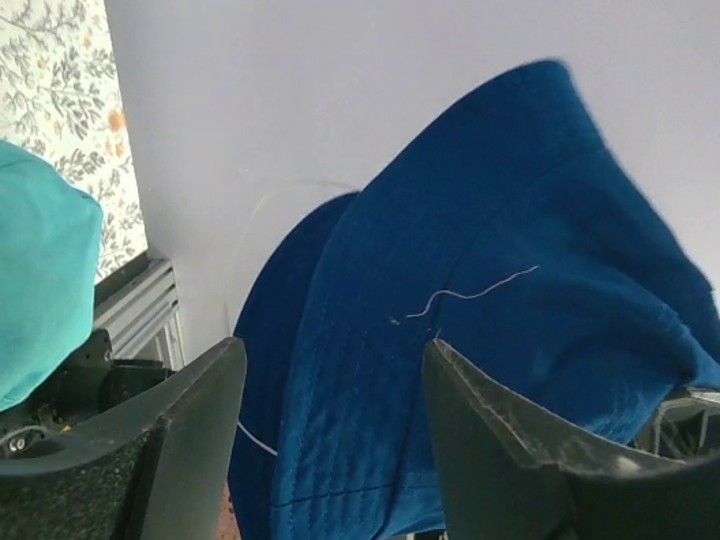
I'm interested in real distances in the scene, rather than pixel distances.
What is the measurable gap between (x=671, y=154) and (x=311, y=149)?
0.49m

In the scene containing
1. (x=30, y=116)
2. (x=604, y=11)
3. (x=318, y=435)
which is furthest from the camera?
(x=604, y=11)

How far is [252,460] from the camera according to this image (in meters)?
0.20

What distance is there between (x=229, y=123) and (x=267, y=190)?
0.11m

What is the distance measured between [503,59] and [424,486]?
0.64 m

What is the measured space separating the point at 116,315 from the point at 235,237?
0.22 meters

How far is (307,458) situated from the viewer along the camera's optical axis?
190 millimetres

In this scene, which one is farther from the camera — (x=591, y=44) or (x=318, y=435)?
(x=591, y=44)

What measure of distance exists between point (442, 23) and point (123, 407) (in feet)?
2.34

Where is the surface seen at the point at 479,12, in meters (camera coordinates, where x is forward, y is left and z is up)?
(0.686, -0.153, 0.330)

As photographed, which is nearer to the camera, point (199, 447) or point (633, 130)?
point (199, 447)

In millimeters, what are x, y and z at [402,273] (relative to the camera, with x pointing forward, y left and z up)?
(214, -17, -1)

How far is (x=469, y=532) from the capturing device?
9.8 centimetres

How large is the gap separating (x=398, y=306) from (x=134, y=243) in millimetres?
647

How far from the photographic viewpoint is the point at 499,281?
224 mm

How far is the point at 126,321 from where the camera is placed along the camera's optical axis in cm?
73.3

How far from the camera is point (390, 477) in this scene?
0.20 metres

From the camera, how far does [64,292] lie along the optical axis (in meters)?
0.24

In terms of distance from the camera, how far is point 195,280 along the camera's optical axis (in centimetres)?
87.8

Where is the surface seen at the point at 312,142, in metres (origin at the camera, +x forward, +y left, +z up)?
(0.772, 0.069, 0.185)

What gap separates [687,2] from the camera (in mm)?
653

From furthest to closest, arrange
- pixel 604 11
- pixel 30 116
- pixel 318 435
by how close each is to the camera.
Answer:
pixel 604 11 → pixel 30 116 → pixel 318 435

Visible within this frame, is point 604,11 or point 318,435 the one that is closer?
point 318,435
